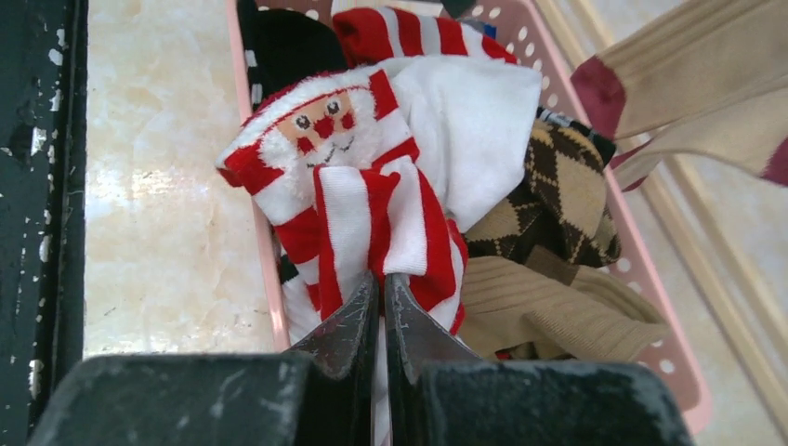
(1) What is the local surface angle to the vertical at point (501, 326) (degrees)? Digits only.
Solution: 26
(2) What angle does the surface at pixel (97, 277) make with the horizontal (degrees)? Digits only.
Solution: 0
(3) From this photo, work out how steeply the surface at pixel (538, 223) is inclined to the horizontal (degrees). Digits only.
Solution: 59
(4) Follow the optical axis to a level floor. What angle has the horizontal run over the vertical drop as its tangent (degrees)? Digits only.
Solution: 30
